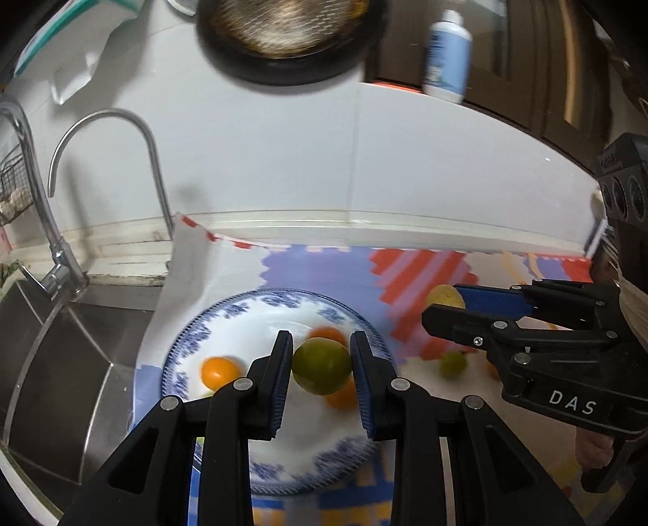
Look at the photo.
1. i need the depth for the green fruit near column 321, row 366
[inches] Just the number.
4.1
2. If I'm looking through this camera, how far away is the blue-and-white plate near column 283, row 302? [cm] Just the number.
28.0
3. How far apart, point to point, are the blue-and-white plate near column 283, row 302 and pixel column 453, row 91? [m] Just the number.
0.368
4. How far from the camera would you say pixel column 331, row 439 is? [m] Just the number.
0.167
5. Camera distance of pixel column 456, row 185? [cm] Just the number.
32.6
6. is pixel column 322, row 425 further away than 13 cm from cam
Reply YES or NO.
YES
